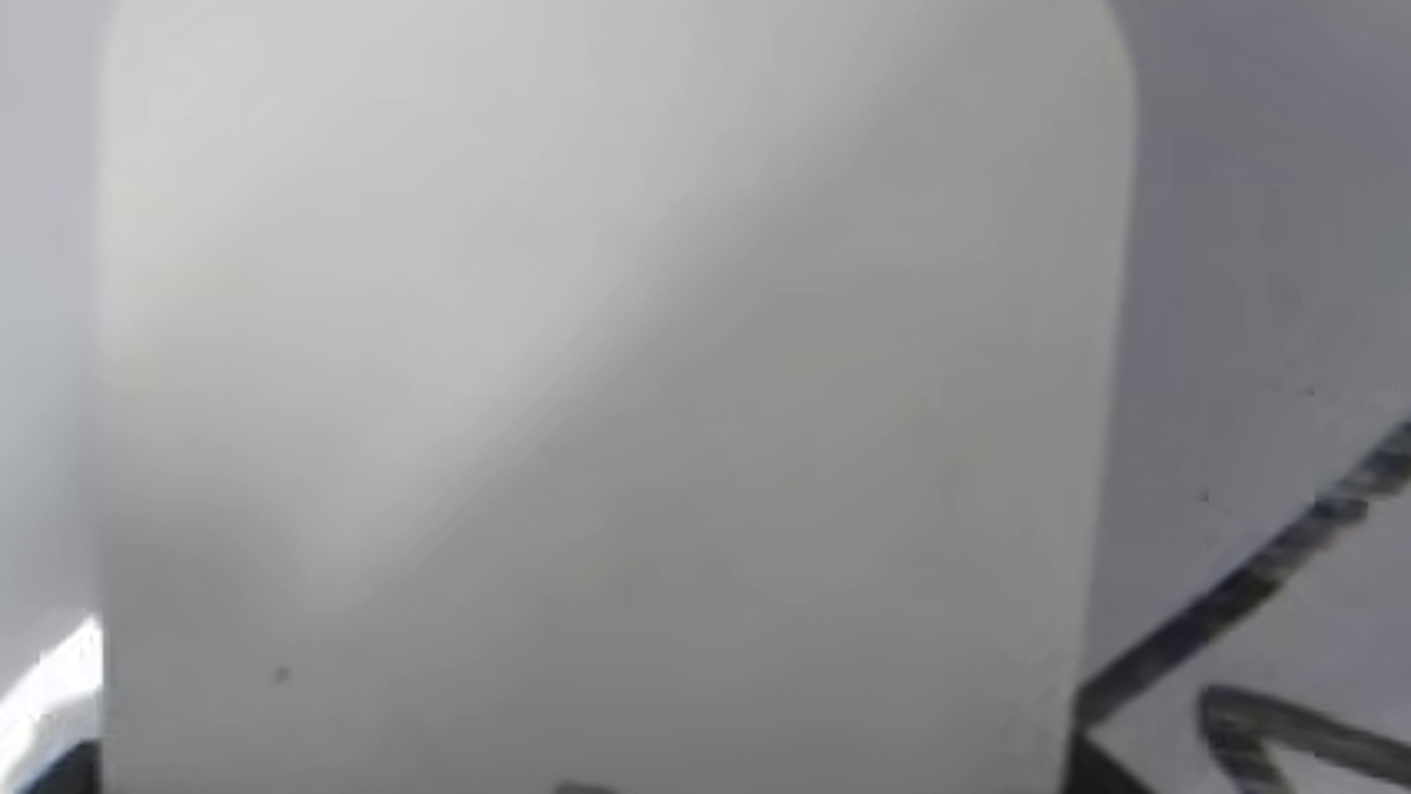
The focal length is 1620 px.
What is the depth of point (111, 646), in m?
0.10
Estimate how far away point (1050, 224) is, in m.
0.09
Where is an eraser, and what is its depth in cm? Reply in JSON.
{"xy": [589, 589], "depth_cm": 9.5}
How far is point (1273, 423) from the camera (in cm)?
13.9
